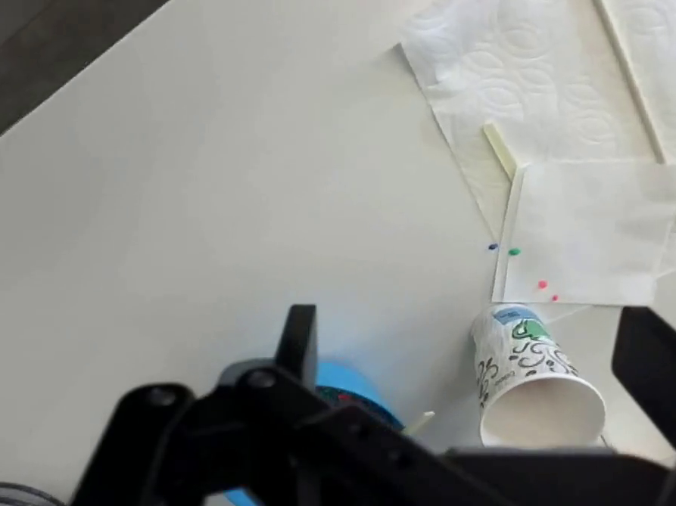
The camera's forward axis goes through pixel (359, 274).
[request] Estimate the offset from the camera to the paper cup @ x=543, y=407 in cm, expressed along x right, y up, z backward.
[reply] (13.9, -10.0, -41.7)
